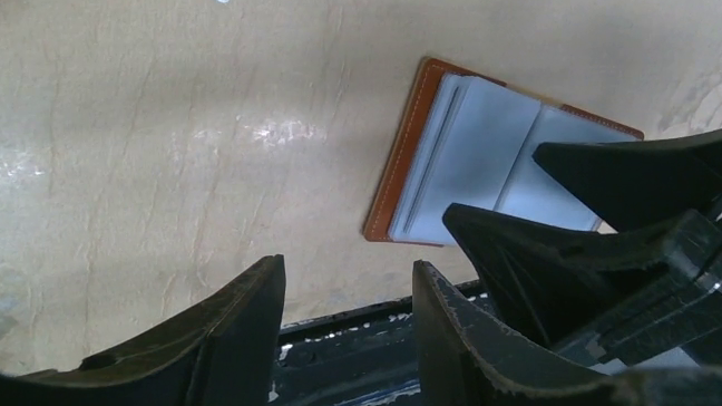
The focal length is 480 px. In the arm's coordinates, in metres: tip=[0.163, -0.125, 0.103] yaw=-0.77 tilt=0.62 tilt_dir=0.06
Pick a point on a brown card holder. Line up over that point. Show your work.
Brown card holder: pixel (436, 67)
Where the gripper would land: (266, 167)
Gap right in the image ~ 0.088 m
Gap up in the image ~ 0.042 m
Image right, in the arm's axes = (cos(yaw), sin(yaw)) = (cos(-0.77), sin(-0.77)) = (0.718, -0.696)
Image up, in the arm's axes = (-sin(yaw), cos(yaw)) = (0.696, 0.718)
Move = gap right * image right + gap up * image up = 0.088 * (0.718, -0.696) + 0.042 * (0.696, 0.718) = (0.092, -0.031) m
Goal = tip + move = (0.163, -0.125) + (0.092, -0.031) = (0.255, -0.156) m
Distance to move = sqrt(0.092**2 + (-0.031)**2) = 0.097 m
Lined up already (within 0.02 m)? 0.097 >= 0.02, so no
